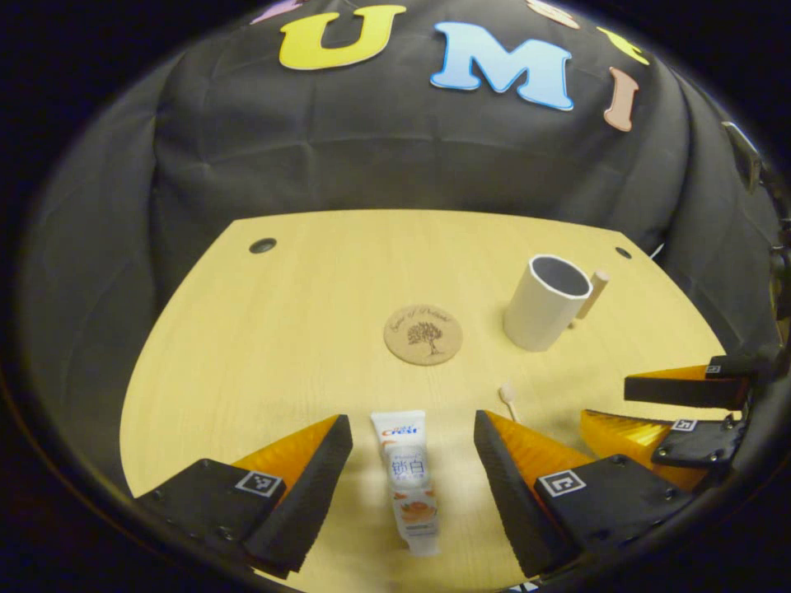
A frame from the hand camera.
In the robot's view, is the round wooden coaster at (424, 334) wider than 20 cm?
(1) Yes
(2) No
(2) No
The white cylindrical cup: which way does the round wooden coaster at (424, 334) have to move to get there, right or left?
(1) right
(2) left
(1) right
